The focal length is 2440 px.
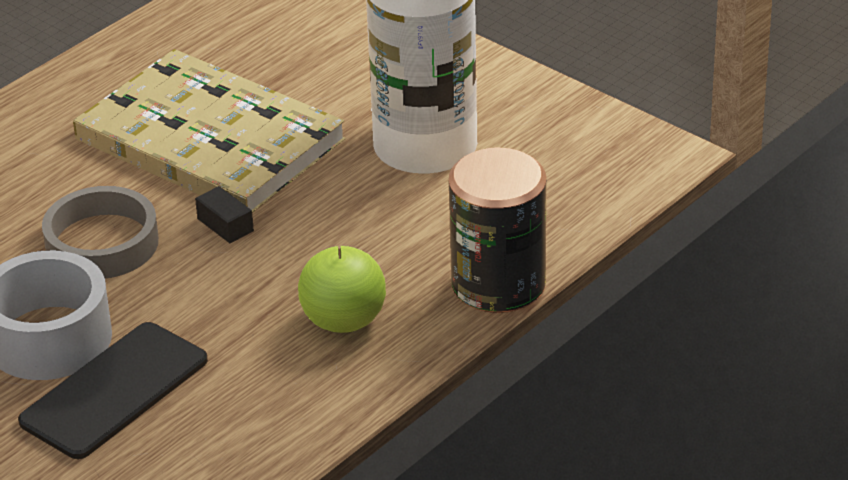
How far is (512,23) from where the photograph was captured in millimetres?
3838

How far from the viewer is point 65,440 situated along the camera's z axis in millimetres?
1775

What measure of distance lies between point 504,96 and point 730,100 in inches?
50.42

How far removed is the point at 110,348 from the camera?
73.01 inches

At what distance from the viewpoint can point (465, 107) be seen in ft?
6.593

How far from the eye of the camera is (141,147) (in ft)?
6.684

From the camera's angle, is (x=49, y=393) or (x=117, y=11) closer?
(x=49, y=393)

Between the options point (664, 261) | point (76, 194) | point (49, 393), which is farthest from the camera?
point (76, 194)

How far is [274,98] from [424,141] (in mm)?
155

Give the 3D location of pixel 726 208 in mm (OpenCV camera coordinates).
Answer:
(165, -17, 1332)

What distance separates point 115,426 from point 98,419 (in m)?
0.015

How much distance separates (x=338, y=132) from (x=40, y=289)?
0.309 meters

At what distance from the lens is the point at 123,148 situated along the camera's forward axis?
80.59 inches

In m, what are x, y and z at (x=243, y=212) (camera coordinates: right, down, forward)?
(-0.145, -0.022, 1.957)

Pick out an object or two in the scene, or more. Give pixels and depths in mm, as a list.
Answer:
- book (209, 129): 2055 mm

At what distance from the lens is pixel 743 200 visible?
133.7 centimetres

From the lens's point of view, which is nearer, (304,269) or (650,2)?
(304,269)

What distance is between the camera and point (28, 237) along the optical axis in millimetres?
1978
